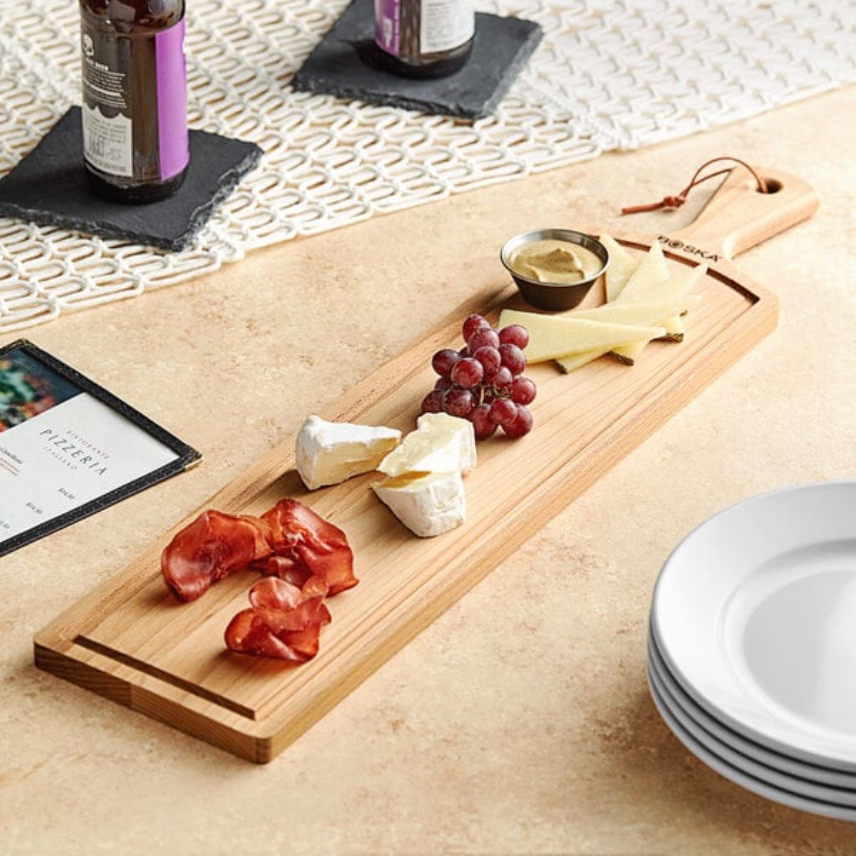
**Question:** 0.1 ft: is the red grape bunch wider than that? Yes or no?
**Answer:** yes

**Question:** What's the distance between the sliced yellow cheese @ [572, 334] and the cured meat slice @ [213, 551] in feet? Round it. Just the number.
**Answer:** 1

**Question:** Is the breadth of the brie cheese wedge @ [340, 450] smaller than 0.2 ft? Yes or no?
**Answer:** yes

